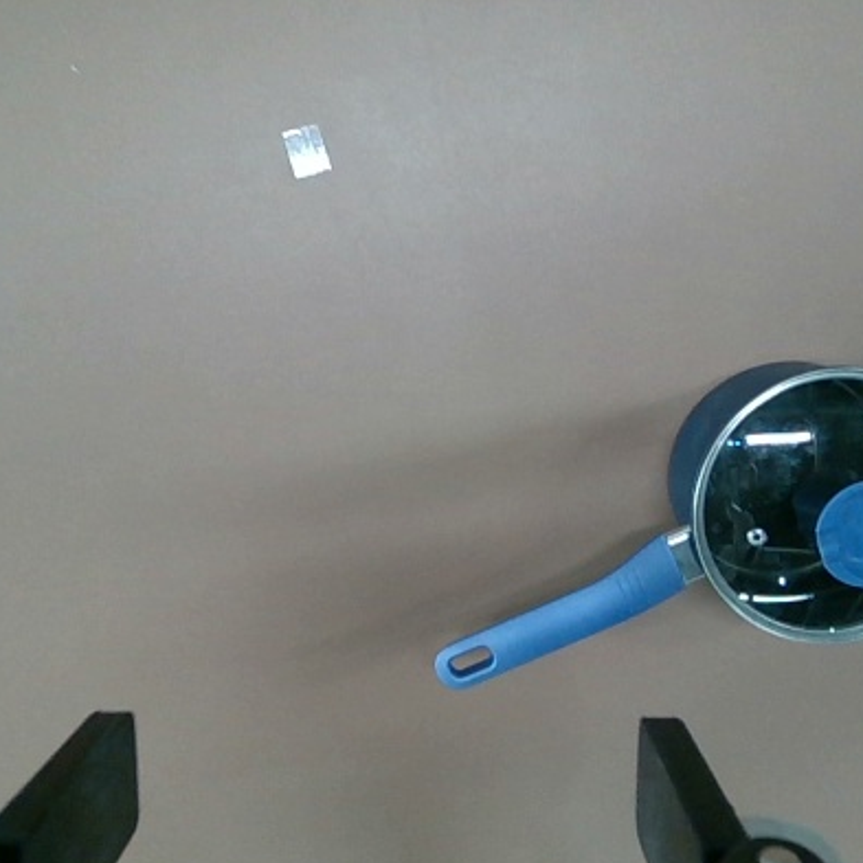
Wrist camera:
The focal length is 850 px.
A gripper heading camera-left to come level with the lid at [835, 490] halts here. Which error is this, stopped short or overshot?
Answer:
overshot
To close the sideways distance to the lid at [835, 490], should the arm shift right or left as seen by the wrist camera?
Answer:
right
